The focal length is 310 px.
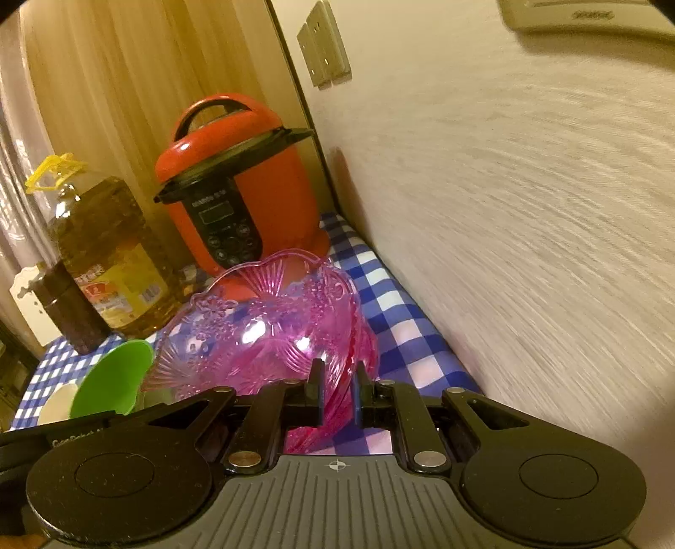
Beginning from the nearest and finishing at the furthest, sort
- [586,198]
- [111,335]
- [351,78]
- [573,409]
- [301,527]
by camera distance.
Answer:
[301,527]
[586,198]
[573,409]
[351,78]
[111,335]

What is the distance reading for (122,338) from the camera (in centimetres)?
51.1

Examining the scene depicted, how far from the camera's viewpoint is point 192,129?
42.1cm

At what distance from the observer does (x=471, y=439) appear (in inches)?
2.51

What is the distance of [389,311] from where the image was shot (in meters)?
0.353

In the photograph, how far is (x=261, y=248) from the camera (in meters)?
0.399

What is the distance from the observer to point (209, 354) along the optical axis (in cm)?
20.5

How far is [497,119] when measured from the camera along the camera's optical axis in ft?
0.368

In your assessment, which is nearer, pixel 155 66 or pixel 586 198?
pixel 586 198

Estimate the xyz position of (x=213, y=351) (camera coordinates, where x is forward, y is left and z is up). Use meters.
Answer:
(0.206, 0.085, -0.041)

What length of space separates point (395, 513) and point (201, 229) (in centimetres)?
39.6

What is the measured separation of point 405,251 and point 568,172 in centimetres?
24.6

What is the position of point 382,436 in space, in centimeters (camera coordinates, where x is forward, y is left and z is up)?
(24.2, -3.8, -11.9)

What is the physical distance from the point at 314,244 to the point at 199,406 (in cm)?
41.1

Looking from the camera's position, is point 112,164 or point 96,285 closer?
point 96,285

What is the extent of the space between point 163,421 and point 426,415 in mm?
69

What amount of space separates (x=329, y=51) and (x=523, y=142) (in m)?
0.253

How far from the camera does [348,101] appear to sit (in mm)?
298

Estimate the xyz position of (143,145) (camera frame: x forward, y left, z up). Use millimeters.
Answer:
(472, 365, 277)

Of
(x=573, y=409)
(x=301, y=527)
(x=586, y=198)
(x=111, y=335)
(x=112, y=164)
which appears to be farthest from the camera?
(x=111, y=335)

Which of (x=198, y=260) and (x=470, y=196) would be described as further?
(x=198, y=260)

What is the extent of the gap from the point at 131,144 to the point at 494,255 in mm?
623

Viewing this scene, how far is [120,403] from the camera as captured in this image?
0.324m
